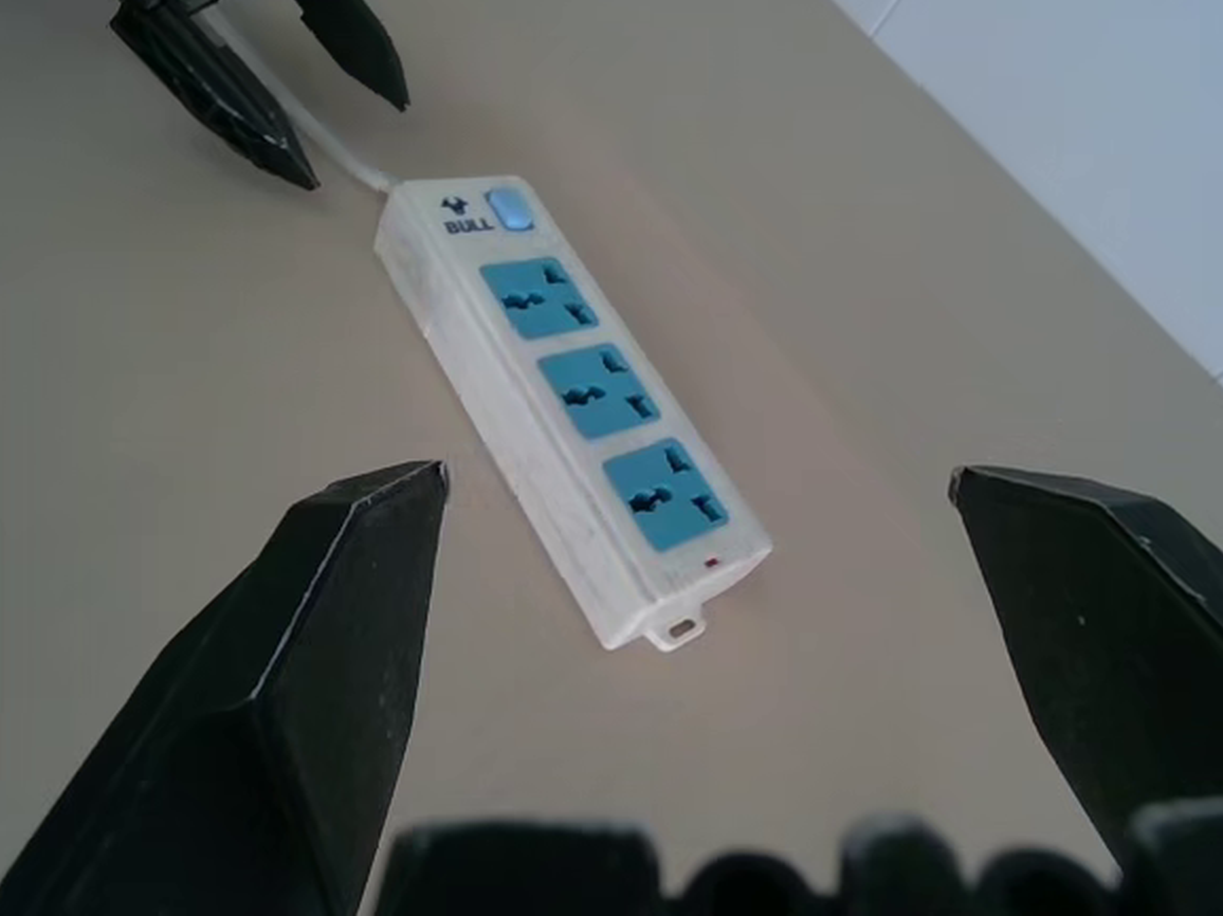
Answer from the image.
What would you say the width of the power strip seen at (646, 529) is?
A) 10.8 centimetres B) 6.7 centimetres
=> B
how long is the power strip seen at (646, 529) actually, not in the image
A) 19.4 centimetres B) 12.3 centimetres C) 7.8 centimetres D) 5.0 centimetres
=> A
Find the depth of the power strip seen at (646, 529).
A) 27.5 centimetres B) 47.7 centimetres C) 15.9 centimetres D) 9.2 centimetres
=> A
